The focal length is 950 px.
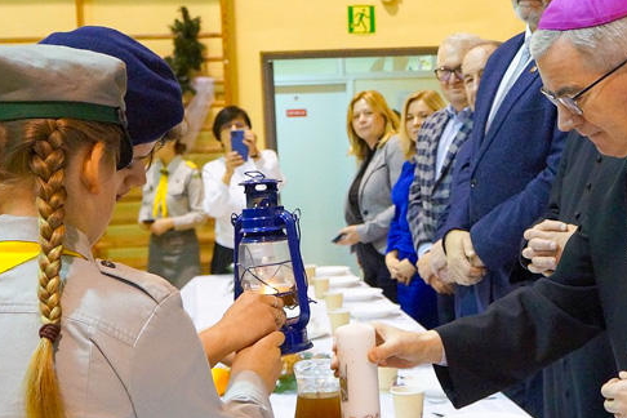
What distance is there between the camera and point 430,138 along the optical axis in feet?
14.9

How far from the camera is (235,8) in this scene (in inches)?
314

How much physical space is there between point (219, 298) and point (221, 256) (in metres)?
2.12

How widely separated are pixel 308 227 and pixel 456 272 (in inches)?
222

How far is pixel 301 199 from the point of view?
881cm

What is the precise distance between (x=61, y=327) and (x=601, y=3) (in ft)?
3.32

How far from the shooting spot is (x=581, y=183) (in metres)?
2.37

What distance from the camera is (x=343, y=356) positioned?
162 centimetres

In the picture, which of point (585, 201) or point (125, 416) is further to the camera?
point (585, 201)

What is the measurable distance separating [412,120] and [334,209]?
3291 millimetres

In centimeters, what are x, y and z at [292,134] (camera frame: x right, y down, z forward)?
(-19, -68, 886)

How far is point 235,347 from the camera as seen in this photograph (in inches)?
54.8

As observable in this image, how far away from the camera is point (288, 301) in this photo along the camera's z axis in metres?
1.69

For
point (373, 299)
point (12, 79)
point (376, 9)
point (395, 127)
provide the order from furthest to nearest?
point (376, 9), point (395, 127), point (373, 299), point (12, 79)

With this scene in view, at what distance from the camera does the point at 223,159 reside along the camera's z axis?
6774mm

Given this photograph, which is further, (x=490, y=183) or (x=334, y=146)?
(x=334, y=146)

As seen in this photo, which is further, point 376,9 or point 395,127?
point 376,9

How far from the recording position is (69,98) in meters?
1.10

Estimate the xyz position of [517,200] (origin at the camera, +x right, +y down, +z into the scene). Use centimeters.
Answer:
(66, -3, 304)

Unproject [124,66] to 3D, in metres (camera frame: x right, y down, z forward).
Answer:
(-0.22, -0.17, 1.16)

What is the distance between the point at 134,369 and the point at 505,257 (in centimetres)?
216

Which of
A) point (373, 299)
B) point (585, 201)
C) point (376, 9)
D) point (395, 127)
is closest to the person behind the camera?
point (585, 201)

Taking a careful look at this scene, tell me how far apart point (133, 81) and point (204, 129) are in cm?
653
